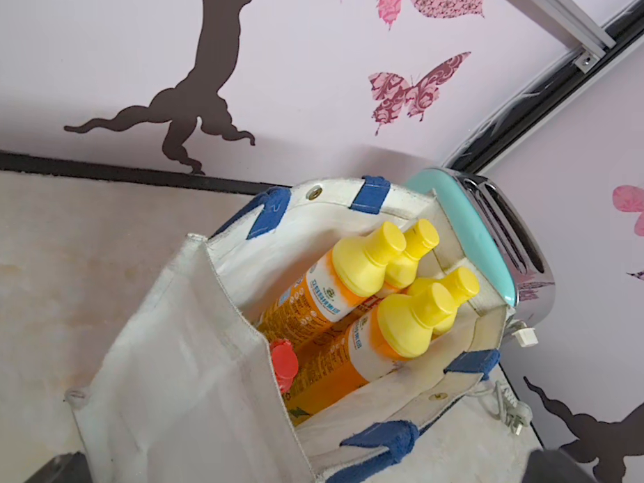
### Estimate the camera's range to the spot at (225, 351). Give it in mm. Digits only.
271

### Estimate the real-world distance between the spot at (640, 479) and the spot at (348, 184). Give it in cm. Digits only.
73.3

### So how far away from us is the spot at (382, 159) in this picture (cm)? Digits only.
89.6

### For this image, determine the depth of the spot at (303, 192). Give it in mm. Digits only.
386

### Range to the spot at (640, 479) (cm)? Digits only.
79.2

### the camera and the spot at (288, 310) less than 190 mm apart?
No.

